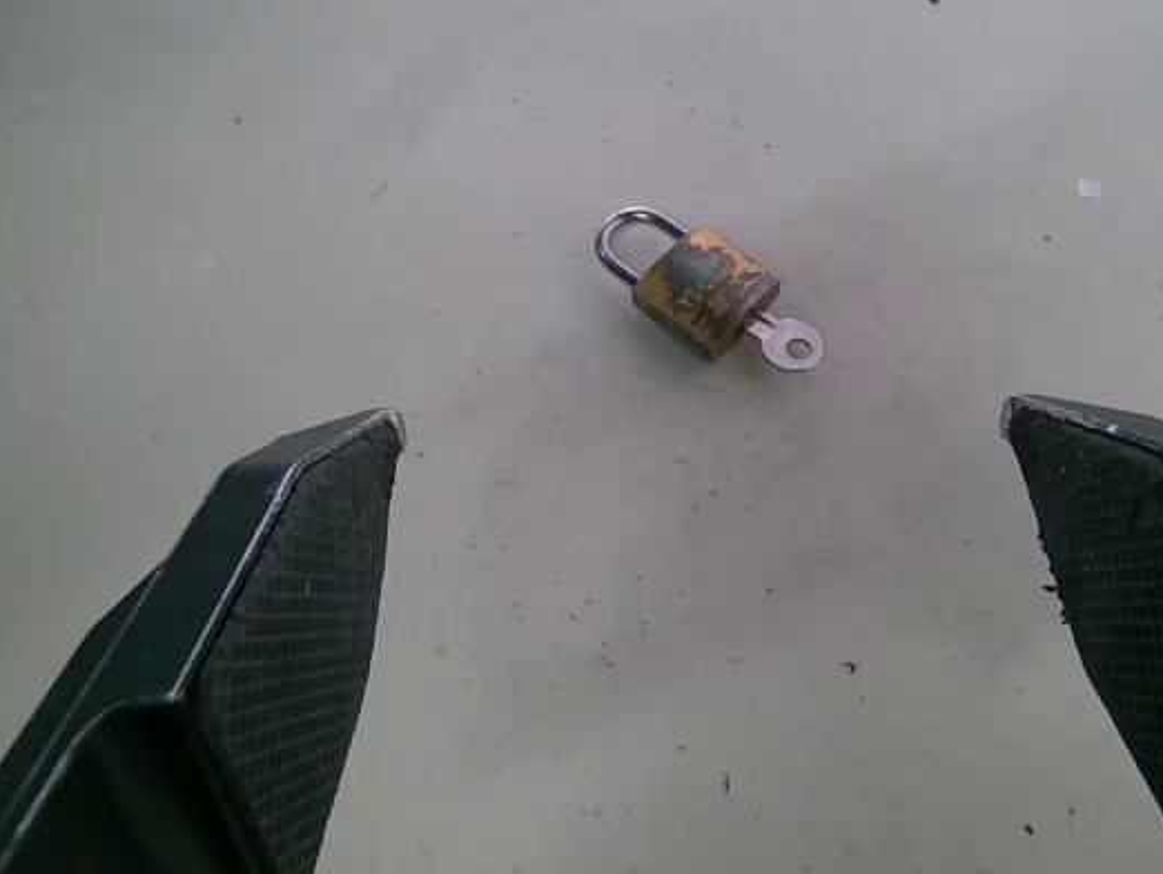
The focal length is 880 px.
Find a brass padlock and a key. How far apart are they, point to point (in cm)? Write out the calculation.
Brass padlock: at (702, 288), depth ~ 18.9 cm
Key: at (785, 342), depth ~ 18.8 cm
Gap across the image ~ 2.1 cm
Depth gap = 18.9 - 18.8 = 0.1 cm
Total distance = sqrt(gap across the image**2 + depth gap**2) = sqrt(2.1**2 + 0.1**2) = 2.1 cm
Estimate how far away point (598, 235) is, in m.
0.207
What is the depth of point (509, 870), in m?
0.140
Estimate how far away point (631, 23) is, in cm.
24.3
